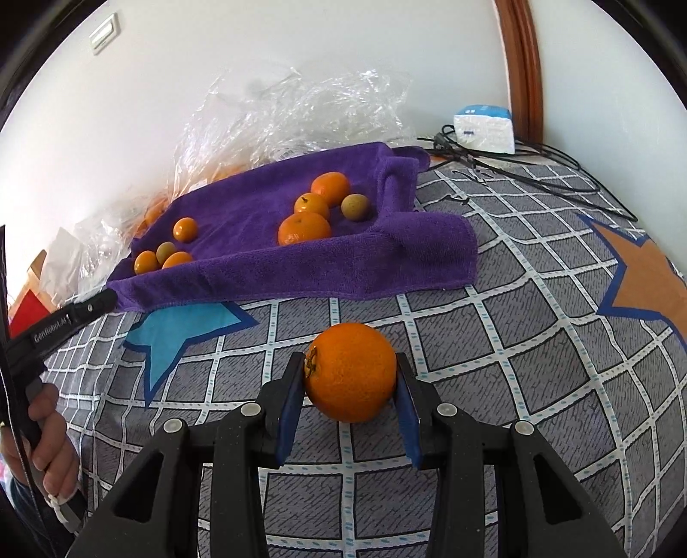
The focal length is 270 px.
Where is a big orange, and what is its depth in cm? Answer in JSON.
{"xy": [351, 371], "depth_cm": 9.3}
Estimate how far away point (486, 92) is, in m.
0.362
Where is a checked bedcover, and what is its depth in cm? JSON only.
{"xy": [515, 335], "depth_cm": 12.0}
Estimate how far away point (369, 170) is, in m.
0.284
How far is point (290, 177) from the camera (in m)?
0.316
